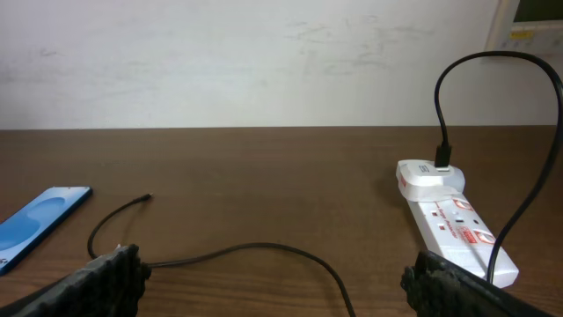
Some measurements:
camera depth of point (343, 282): 28.3 centimetres
point (234, 293) camera distance: 27.8 centimetres
less depth (point (95, 45) vs point (113, 188)): point (113, 188)
point (113, 188) / point (234, 293) distance: 29.2 centimetres
point (218, 239) ↔ point (95, 45) distance: 50.7 centimetres
point (290, 62) range from camera: 56.4 centimetres
point (218, 239) z distance from camera: 34.4 centimetres
